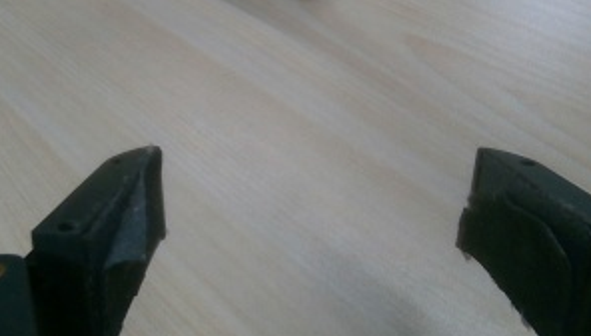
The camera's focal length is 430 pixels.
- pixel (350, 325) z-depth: 144 mm.
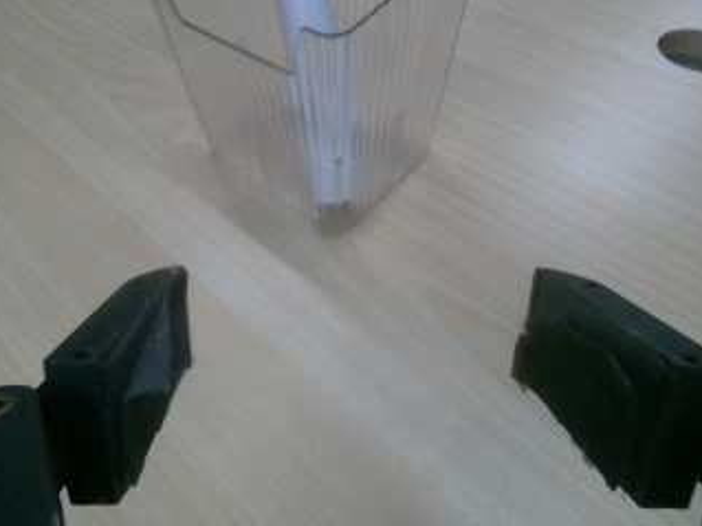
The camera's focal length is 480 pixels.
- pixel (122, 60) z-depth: 319 mm.
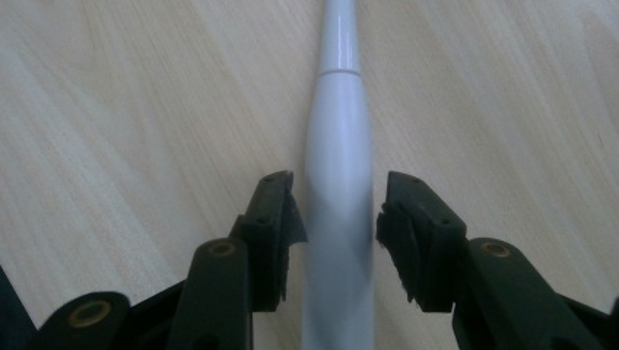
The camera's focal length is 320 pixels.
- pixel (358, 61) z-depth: 99 mm.
